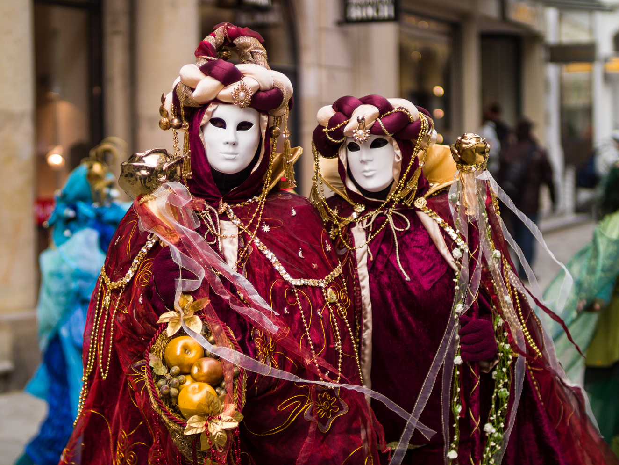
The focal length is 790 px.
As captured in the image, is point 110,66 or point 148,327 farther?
point 110,66

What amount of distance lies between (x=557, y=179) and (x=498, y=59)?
297cm

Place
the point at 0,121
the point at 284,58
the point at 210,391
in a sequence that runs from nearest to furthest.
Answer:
the point at 210,391
the point at 0,121
the point at 284,58

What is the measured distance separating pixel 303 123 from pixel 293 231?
17.8 ft

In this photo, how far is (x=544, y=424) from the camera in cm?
300

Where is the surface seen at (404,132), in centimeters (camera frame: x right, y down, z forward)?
(36, -37, 297)

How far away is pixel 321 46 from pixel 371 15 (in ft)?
1.97

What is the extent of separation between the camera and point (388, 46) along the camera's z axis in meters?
9.03

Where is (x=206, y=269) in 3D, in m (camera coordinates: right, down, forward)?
(-0.32, 0.12, 2.47)

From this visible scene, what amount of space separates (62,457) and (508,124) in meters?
14.5

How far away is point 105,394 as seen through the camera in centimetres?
279

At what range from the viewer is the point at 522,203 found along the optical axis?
891 cm

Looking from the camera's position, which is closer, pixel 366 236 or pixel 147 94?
pixel 366 236

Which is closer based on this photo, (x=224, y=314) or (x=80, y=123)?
(x=224, y=314)

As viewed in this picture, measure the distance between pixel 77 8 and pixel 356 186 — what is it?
14.0ft

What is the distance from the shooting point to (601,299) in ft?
12.4

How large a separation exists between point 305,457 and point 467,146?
1256mm

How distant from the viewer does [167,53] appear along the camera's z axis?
6.29 metres

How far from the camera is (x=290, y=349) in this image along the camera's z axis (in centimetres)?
248

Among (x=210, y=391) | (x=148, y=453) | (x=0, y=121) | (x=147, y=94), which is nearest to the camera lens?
(x=210, y=391)

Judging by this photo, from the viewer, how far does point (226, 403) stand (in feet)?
7.53

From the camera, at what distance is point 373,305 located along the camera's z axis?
2.95 m

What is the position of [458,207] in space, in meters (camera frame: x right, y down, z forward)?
(0.56, -0.09, 2.96)
